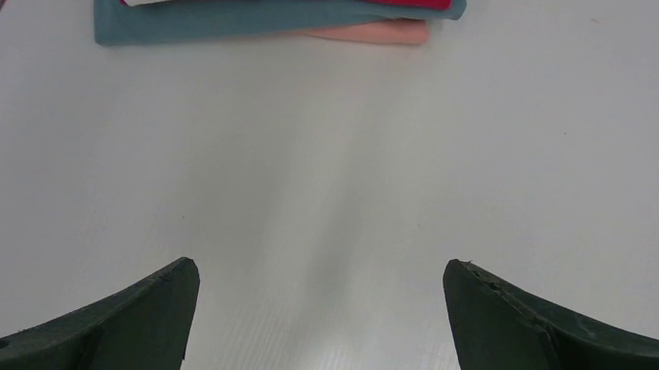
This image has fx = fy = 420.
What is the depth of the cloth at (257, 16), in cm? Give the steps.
Real size ≈ 26.8 cm
Edges: (95, 16), (460, 16)
Size in pixels = 460 − 95 = 365 px
Depth = focal length × real size ÷ size in pixels = 420 × 26.8 ÷ 365 = 30.8 cm
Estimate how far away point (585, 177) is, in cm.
34.6
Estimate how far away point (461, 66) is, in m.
0.347
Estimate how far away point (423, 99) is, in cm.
33.8
